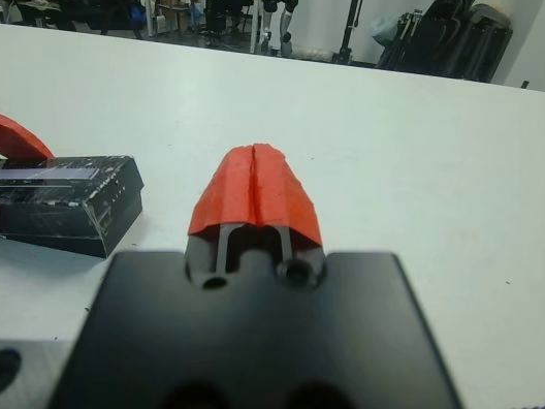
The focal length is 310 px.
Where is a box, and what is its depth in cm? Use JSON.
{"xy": [73, 205], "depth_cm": 16.9}
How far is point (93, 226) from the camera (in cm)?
17.7
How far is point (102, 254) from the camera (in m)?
0.19
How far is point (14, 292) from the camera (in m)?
0.17
